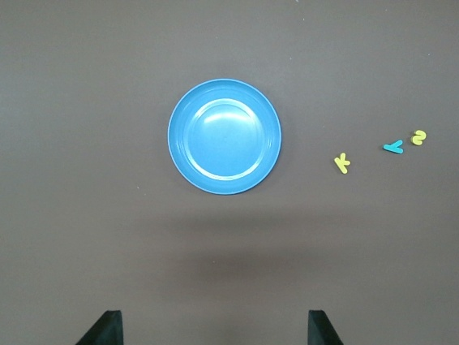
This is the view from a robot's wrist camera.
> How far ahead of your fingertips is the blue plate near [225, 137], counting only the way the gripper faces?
41.0 centimeters.
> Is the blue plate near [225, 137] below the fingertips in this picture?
No.
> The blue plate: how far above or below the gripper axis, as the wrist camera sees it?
13.5 centimeters up.
